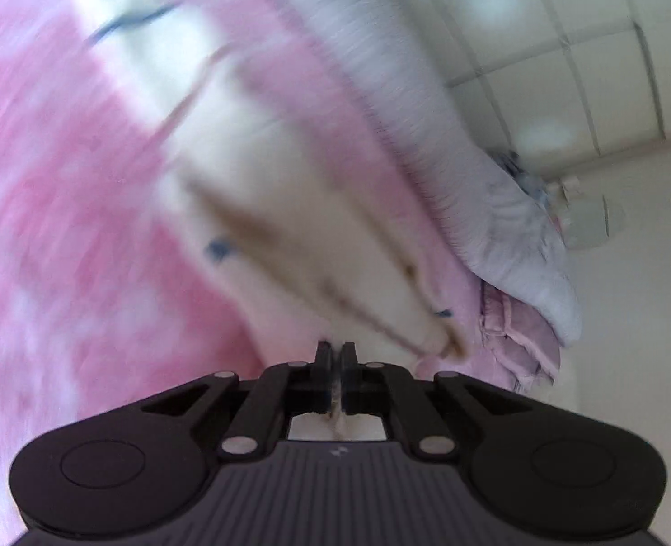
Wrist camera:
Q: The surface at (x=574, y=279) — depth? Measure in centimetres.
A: 145.4
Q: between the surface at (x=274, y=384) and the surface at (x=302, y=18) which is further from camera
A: surface at (x=302, y=18)
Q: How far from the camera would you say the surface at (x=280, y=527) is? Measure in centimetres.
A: 4.1
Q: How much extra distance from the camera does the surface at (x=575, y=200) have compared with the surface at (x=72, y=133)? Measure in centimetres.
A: 151.3
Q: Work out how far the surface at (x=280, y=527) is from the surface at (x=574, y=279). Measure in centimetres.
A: 188.9
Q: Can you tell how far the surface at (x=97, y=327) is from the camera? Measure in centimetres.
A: 17.8
